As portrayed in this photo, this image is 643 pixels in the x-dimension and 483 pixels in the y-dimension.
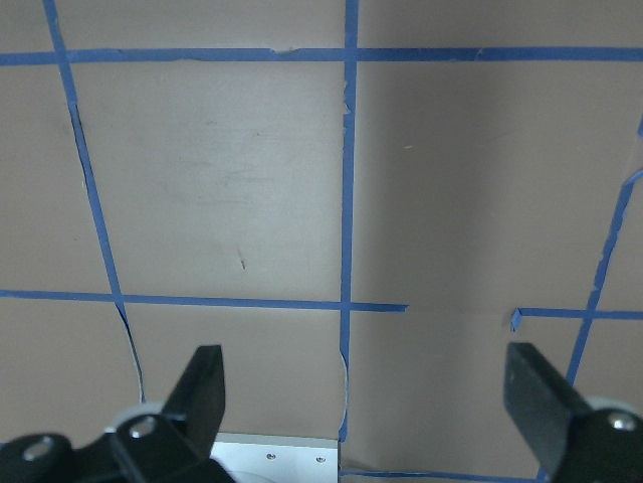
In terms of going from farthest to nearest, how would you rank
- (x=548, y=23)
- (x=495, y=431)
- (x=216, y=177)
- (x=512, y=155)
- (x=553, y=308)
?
(x=495, y=431)
(x=553, y=308)
(x=216, y=177)
(x=512, y=155)
(x=548, y=23)

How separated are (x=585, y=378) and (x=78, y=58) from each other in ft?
1.855

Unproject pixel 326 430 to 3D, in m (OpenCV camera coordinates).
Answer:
(-0.004, 0.222, 0.548)

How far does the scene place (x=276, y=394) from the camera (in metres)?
0.529

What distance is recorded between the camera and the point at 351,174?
1.344 ft

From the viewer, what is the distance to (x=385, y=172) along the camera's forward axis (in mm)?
407

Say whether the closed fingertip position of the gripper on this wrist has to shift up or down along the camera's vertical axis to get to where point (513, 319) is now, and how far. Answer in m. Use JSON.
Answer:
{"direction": "down", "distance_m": 0.039}

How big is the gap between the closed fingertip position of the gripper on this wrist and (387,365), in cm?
35.7

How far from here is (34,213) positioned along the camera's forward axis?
449 millimetres

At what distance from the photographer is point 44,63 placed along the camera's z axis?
38.7 centimetres

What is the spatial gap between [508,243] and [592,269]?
0.273 feet

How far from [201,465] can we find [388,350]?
16.80 inches

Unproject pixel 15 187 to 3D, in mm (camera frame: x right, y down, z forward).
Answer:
(-294, -49, 439)

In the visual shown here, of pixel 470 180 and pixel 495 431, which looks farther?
pixel 495 431

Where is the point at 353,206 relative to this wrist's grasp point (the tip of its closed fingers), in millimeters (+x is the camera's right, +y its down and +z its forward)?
(10, -69, 264)

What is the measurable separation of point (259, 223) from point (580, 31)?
0.301 m

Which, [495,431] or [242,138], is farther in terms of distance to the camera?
[495,431]

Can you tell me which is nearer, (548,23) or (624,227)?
(548,23)

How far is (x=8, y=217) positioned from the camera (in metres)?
0.454

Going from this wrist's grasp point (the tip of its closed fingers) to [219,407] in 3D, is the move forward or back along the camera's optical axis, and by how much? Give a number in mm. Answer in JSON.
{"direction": "back", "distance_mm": 21}

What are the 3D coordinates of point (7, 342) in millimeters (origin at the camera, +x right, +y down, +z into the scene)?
(-361, 115, 524)

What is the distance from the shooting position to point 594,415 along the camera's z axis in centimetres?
10.5

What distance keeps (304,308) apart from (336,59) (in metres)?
0.237

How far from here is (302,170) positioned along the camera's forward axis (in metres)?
0.411

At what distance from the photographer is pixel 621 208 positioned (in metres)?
0.406

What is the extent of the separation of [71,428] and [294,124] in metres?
0.474

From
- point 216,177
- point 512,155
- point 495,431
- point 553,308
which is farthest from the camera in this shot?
point 495,431
